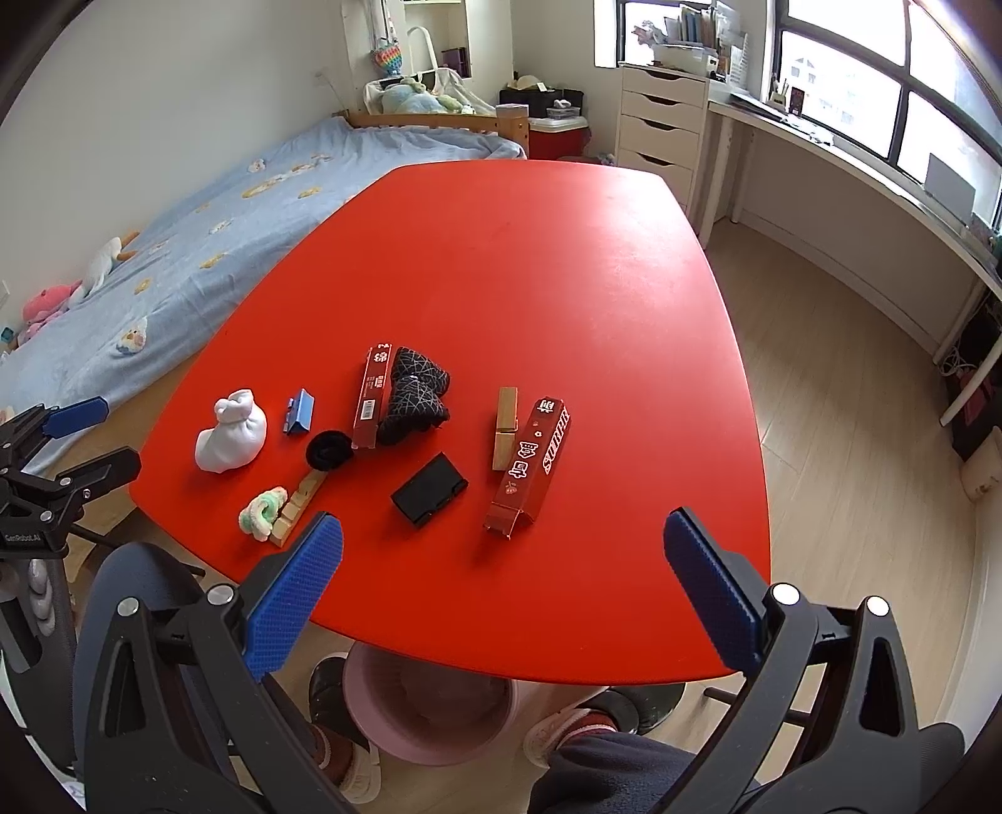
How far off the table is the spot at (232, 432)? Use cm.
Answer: 2.8
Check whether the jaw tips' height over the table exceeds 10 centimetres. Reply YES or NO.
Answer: NO
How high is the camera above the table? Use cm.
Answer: 20.5
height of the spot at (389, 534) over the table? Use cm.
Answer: 0.0
